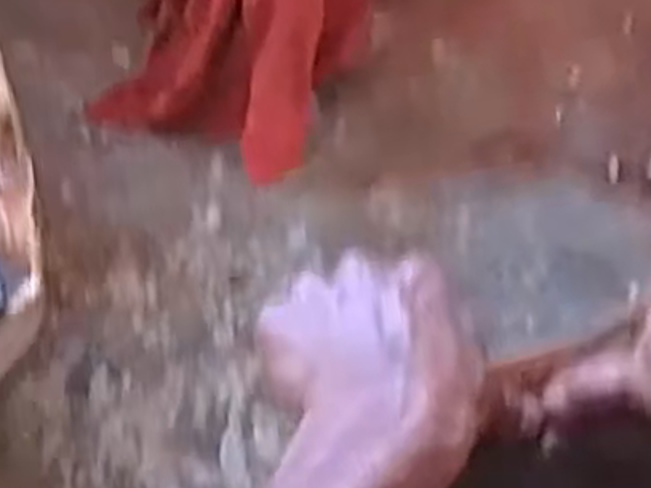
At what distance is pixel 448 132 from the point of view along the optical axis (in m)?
0.750

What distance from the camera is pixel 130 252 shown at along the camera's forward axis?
26.37 inches

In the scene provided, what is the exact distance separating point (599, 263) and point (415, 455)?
33.3cm

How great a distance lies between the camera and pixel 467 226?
70.0 centimetres

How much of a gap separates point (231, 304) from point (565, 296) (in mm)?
190

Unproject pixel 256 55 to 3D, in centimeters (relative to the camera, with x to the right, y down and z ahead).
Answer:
(-4.4, -11.7, 69.1)

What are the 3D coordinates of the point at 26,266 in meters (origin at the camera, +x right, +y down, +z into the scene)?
(-0.142, 0.011, 0.519)

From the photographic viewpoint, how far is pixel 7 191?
0.535 m

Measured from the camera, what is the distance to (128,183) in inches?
27.38

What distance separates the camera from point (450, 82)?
0.757 m

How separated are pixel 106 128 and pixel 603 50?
0.331 meters

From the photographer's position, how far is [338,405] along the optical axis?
0.420 m

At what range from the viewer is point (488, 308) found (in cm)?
66.9

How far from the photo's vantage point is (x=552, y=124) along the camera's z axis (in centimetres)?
75.0

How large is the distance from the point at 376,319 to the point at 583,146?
1.098 ft

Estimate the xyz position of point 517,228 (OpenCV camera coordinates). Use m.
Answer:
(0.111, -0.011, 0.703)
